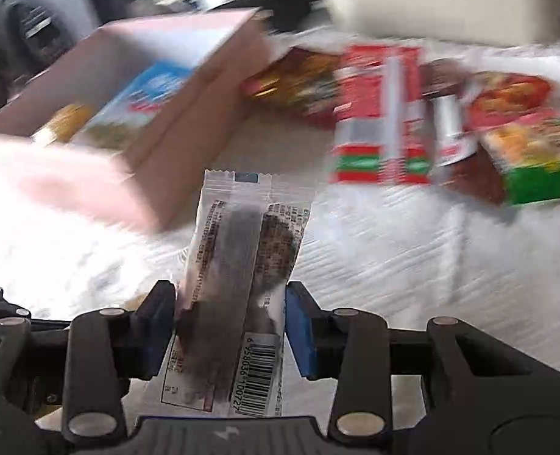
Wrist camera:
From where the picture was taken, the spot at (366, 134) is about 30.1 cm away.
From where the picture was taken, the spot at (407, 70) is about 32.0 cm away.
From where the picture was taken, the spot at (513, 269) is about 22.5 cm away.
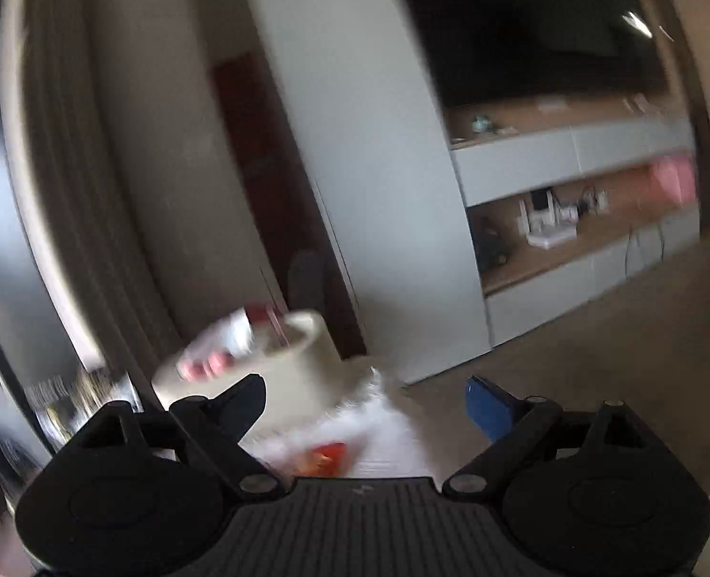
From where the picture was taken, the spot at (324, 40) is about 89.0 cm away.
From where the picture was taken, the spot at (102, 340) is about 52.8 cm away.
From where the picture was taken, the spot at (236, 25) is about 98.1 cm away.
